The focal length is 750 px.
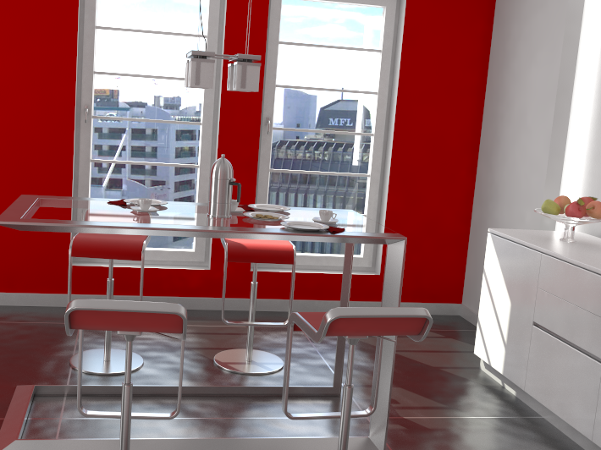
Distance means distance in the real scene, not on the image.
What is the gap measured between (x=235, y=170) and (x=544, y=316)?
7.83ft

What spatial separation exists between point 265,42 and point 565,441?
10.4 feet

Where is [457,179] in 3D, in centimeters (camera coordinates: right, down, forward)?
(119, -34, 578)

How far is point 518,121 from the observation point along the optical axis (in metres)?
5.24

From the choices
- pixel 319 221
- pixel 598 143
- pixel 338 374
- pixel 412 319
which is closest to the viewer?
pixel 412 319

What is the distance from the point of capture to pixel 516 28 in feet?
17.4

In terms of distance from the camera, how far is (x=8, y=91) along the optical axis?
16.2 ft

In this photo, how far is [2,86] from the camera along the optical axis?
16.1 feet

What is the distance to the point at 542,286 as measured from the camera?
401cm

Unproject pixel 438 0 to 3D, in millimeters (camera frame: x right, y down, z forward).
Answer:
(1002, -1633, 5508)

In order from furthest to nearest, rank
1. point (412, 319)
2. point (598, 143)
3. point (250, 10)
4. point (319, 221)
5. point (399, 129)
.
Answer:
point (399, 129) → point (250, 10) → point (598, 143) → point (319, 221) → point (412, 319)

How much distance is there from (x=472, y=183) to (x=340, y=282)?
126cm

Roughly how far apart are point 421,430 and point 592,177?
2051 millimetres

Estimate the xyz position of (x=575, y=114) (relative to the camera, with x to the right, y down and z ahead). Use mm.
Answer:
(1768, -714, 4967)

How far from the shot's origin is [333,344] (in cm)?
495

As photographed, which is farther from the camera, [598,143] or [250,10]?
[250,10]

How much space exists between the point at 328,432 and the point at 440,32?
3.21m

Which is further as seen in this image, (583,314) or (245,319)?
(245,319)

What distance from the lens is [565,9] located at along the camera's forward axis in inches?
186

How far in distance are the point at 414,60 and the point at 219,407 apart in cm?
303

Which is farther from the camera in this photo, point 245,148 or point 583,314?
point 245,148

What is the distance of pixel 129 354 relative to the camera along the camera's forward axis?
267cm

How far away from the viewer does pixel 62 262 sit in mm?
5209
